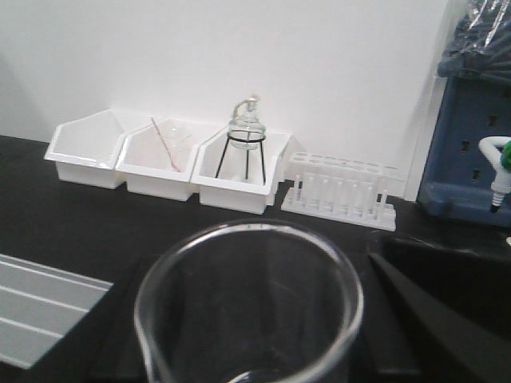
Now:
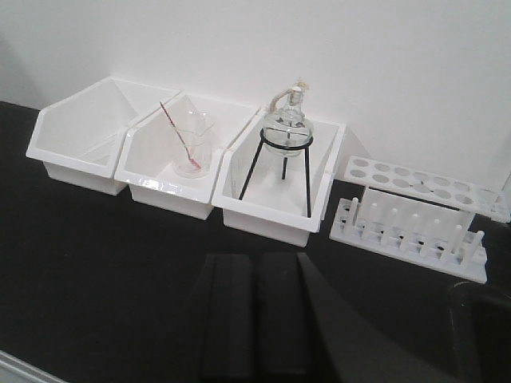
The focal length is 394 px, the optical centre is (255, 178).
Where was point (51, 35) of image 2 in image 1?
[62, 79]
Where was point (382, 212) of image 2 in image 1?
[317, 187]
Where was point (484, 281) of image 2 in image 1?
[393, 229]
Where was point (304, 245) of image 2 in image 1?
[262, 213]
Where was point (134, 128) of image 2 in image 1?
[131, 134]
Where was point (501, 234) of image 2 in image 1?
[411, 206]
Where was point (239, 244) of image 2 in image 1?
[213, 213]
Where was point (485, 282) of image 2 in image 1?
[394, 230]
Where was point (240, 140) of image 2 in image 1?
[211, 140]
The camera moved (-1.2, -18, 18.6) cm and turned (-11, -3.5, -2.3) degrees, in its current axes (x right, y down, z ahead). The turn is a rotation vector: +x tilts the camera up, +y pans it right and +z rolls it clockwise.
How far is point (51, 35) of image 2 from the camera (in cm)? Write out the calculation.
Same point in image 1: (62, 79)
Lens distortion: small
Corrected for the turn = (62, 79) rotated by (11, 3.5, 2.3) degrees = (84, -10)
Parallax in y = -10 - 35 = -45 px
Pixels from centre = -10 - 178 = -188 px
Depth = (focal length * move down - pixels from centre * move ahead) / parallax = (394 * (-18) - (-188) * 18.6) / (-45) = (-7092 - (-3496.8)) / (-45) = -3595.2 / (-45) = 79.9 cm
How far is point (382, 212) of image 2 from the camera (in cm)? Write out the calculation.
Same point in image 1: (317, 187)
Lens distortion: small
Corrected for the turn = (317, 187) rotated by (11, 3.5, 2.3) degrees = (344, 113)
Parallax in y = 113 - 212 = -99 px
Pixels from centre = 113 - 178 = -65 px
Depth = (focal length * move down - pixels from centre * move ahead) / parallax = (394 * (-18) - (-65) * 18.6) / (-99) = (-7092 - (-1209)) / (-99) = -5883 / (-99) = 59.4 cm
